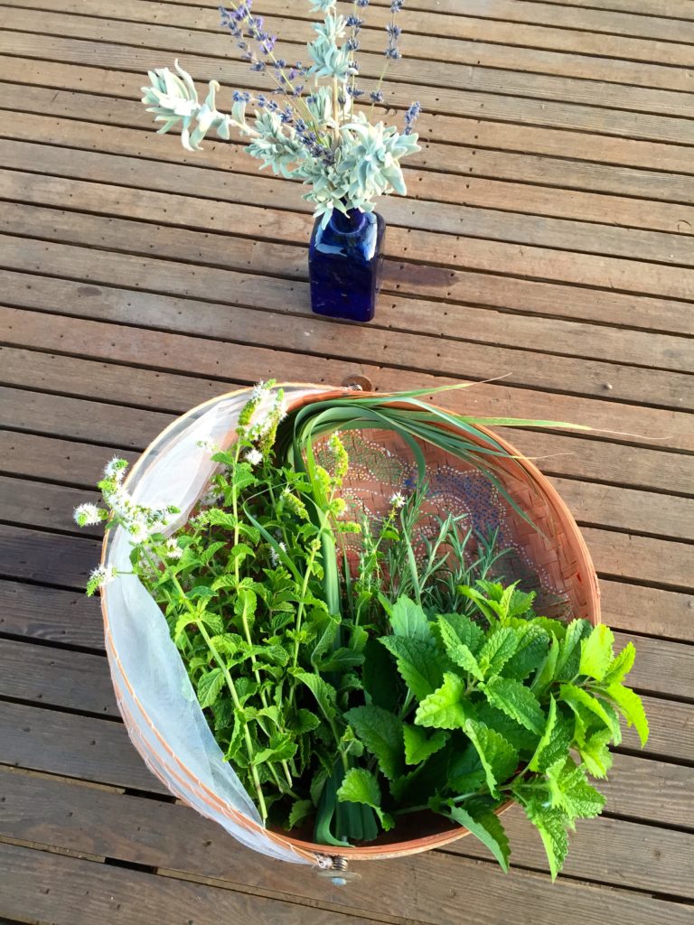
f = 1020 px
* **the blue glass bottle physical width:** 2.3 inches.
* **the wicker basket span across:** 12.8 inches.
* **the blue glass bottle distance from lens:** 31.6 inches.
